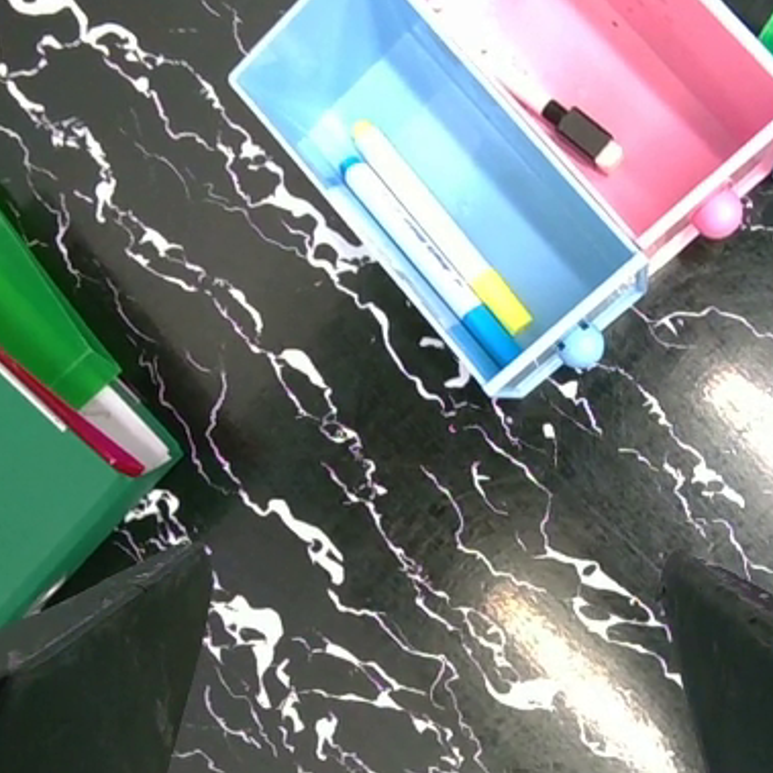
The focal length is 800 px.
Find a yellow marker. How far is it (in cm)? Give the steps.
Location: (378, 151)
Edges: (354, 124), (523, 328)
Size in pixels = sqrt((523 - 354)**2 + (328 - 124)**2) = 265 px
Actual size ~ 12.4 cm
Distance from the camera = focal length * actual size / size in pixels = 800 * 12.4 / 265 = 37.4 cm
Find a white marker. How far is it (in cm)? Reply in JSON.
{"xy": [370, 190], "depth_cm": 36.4}
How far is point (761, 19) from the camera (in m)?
0.324
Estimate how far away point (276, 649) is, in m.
0.393
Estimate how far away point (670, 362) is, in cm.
35.5
